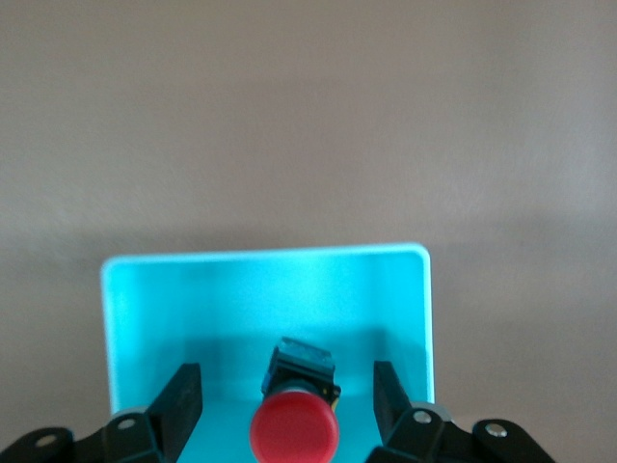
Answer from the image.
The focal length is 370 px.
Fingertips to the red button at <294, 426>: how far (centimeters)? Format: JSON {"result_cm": 2}
